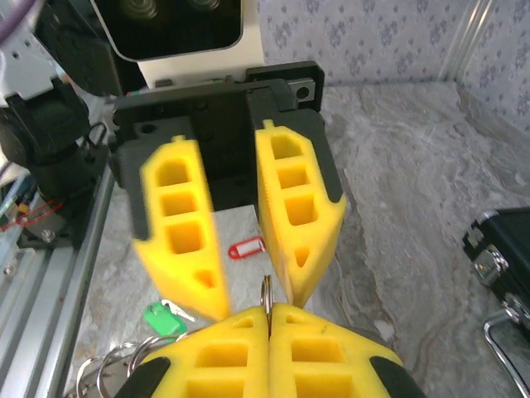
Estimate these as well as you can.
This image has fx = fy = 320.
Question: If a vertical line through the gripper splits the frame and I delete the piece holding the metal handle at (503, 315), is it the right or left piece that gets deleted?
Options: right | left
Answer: right

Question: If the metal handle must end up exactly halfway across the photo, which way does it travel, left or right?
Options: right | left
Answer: left

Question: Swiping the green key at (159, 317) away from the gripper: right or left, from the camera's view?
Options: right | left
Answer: left

